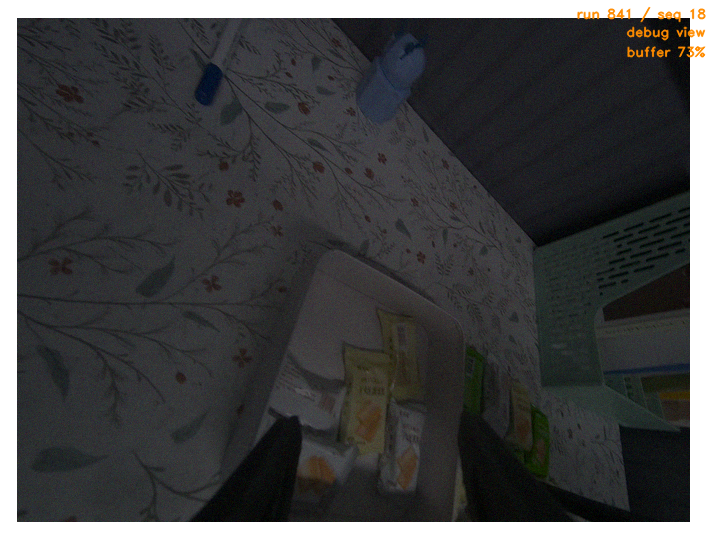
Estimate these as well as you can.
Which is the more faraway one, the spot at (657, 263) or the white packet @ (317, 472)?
spot at (657, 263)

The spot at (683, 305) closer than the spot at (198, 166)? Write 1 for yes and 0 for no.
0

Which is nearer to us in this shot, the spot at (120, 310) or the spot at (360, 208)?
spot at (120, 310)

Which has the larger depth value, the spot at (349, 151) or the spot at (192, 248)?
spot at (349, 151)

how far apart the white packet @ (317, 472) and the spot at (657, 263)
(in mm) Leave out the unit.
517

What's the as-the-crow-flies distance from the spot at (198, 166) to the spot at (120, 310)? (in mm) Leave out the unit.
127

